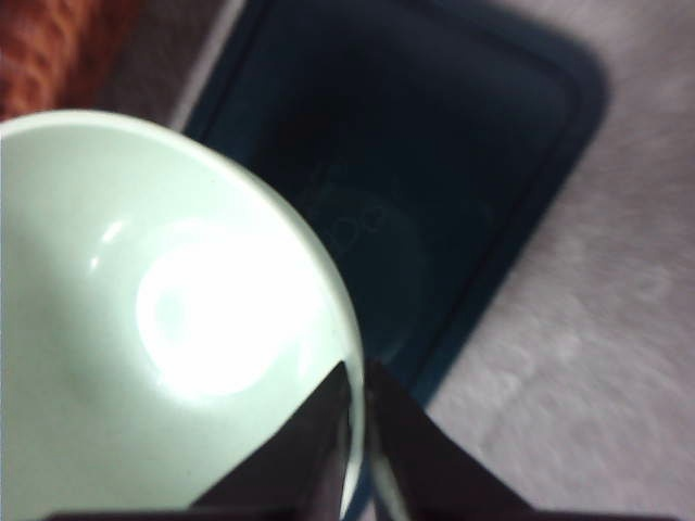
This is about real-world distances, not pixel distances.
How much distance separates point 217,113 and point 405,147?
8.8 cm

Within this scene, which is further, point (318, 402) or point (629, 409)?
point (629, 409)

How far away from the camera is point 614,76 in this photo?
0.651ft

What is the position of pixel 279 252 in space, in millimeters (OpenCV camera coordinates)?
(-24, -2, 150)

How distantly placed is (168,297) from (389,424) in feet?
0.339

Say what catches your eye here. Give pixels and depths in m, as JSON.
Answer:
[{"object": "bowl", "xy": [142, 327], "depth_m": 0.169}, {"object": "tray", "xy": [434, 175], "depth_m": 0.211}]

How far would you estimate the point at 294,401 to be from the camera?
0.154 metres

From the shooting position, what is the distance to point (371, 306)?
0.723 feet

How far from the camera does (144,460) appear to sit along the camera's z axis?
0.160 metres

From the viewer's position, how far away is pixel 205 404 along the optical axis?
0.168 metres

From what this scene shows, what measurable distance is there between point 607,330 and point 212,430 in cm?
16.0

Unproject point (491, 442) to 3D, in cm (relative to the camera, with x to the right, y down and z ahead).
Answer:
(5.9, 8.1, 21.8)

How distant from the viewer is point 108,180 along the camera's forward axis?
0.462 feet

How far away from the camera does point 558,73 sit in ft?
0.643

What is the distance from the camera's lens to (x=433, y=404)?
222 millimetres

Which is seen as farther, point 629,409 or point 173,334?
point 629,409

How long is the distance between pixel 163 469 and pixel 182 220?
0.262 ft

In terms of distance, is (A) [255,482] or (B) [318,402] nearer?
(A) [255,482]
